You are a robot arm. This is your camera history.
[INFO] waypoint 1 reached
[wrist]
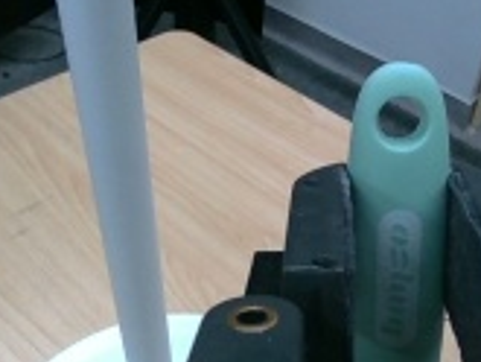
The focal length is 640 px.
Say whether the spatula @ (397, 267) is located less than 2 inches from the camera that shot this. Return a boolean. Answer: False
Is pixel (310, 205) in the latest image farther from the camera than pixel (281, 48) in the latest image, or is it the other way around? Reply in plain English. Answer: That's pixel (281, 48) in the latest image.
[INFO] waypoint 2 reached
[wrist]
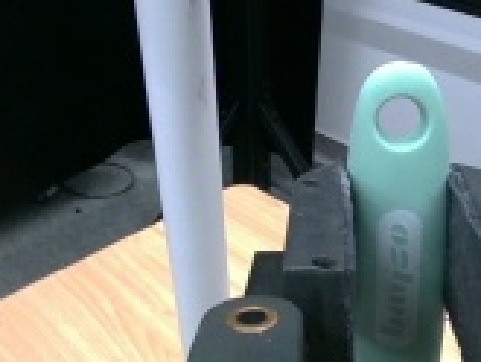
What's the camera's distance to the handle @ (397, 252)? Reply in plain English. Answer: It's 4.1 inches away.
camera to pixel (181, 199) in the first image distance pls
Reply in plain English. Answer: It's roughly 21.0 inches from the lens.
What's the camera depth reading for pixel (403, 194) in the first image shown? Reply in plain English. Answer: Around 3.9 inches.
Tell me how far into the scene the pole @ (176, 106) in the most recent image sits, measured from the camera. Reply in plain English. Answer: Its depth is about 7.2 inches.
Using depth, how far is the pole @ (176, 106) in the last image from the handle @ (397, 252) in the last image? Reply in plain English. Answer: About 3.8 inches.
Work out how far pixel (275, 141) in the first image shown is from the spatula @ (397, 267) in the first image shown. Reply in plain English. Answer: Roughly 19.4 inches.
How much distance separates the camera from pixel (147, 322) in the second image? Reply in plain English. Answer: Approximately 23.8 inches.
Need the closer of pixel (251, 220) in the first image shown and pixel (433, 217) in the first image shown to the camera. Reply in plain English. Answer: Pretty sure it's pixel (433, 217) in the first image shown.
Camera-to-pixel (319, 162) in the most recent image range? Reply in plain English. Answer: Close to 79.7 inches.
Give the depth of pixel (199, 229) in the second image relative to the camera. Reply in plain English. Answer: Pixel (199, 229) in the second image sits about 8.0 inches away.
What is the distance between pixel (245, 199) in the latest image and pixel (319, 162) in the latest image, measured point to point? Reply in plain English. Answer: Roughly 50.6 inches.
